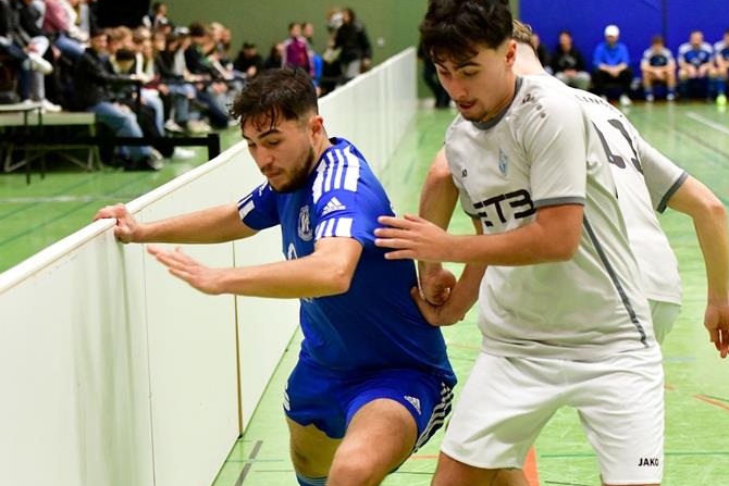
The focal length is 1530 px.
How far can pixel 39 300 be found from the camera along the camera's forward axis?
12.4 ft

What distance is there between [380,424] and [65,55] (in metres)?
16.9

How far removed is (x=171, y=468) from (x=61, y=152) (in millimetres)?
15923

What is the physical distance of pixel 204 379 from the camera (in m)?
6.24

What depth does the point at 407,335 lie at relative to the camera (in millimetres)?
4650

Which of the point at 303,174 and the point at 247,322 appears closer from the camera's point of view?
the point at 303,174

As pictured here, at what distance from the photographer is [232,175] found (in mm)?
7023

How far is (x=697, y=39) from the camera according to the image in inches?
1237

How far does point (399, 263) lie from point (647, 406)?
0.88m

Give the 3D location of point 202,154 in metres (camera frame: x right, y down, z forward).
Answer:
(-2.31, -1.26, 22.21)

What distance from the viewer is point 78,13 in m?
23.9

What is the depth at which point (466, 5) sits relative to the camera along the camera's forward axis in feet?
12.8

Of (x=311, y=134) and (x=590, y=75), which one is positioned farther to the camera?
(x=590, y=75)

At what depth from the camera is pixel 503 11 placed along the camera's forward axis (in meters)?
3.97

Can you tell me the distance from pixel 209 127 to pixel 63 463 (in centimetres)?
2137

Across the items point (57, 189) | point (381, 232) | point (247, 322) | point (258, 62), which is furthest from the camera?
point (258, 62)

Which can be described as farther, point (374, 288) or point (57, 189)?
point (57, 189)

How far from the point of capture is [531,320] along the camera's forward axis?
4344 mm

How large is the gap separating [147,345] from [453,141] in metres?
1.43

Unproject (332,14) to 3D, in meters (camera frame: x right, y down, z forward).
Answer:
(-0.67, -4.84, 32.80)

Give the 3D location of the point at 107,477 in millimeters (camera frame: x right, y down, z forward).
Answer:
(-744, 682, 4465)

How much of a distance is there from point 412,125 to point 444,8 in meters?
23.5

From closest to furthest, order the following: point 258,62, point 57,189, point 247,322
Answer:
point 247,322, point 57,189, point 258,62
